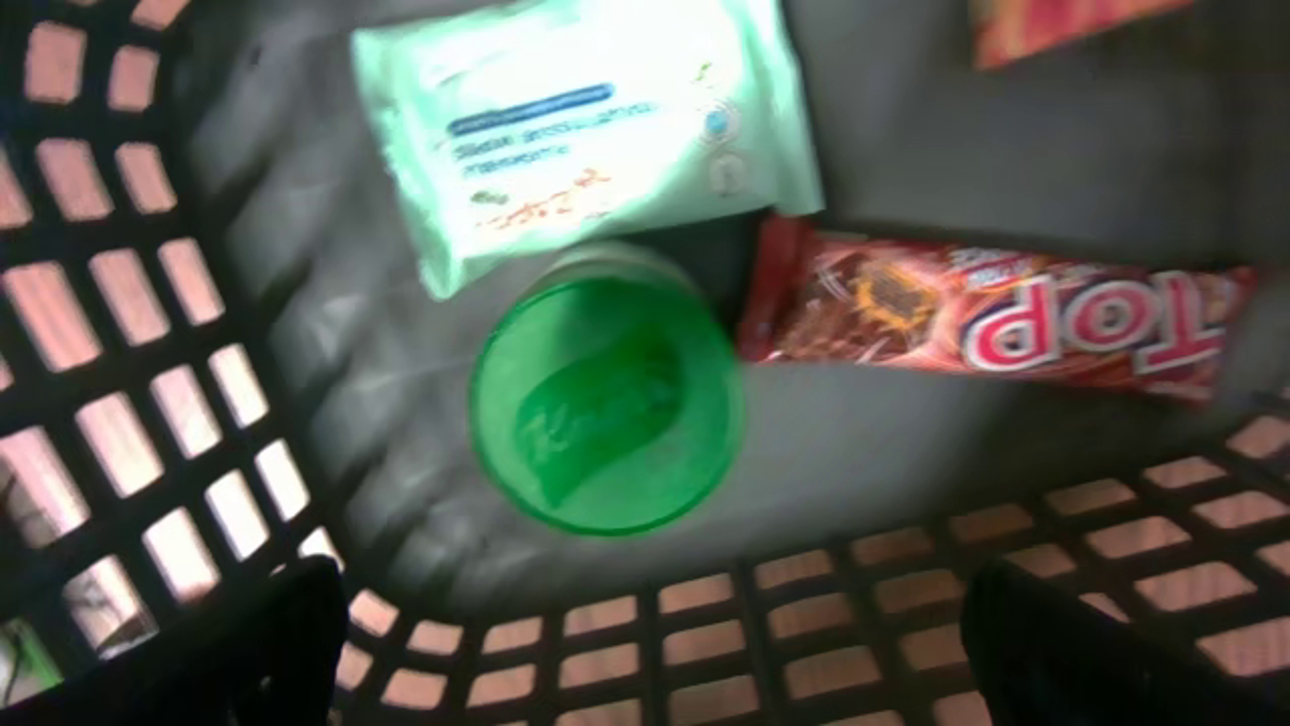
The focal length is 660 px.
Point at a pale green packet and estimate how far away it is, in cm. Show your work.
Location: (585, 119)
Edge pixels: (389, 167), (799, 72)
Size in pixels = sqrt((799 - 389)^2 + (167 - 72)^2) = 421 px
Physical size: about 12.9 cm
Depth = focal length * physical size / size in pixels = 660 * 12.9 / 421 = 20.2 cm
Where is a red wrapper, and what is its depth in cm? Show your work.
Location: (938, 309)
Edge pixels: (753, 287), (1224, 340)
Size in pixels = sqrt((1224 - 753)^2 + (340 - 287)^2) = 474 px
Physical size: about 16.7 cm
Depth = focal length * physical size / size in pixels = 660 * 16.7 / 474 = 23.3 cm
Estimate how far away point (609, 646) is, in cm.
22.6
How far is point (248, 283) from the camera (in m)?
0.222
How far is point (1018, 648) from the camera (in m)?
0.082
